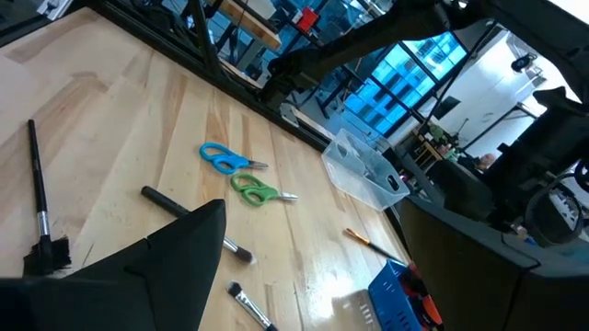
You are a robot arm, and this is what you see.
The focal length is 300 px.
how far is the brush @ (x=48, y=258) in front of gripper along the direction its pointing Around 0.067 meters.
Please say if the brush @ (x=48, y=258) is on the left or right of the tool. Left.
Quick one: in the hand's frame, is the brush @ (x=48, y=258) up or down from the tool line, and how far? 0.074 meters down.
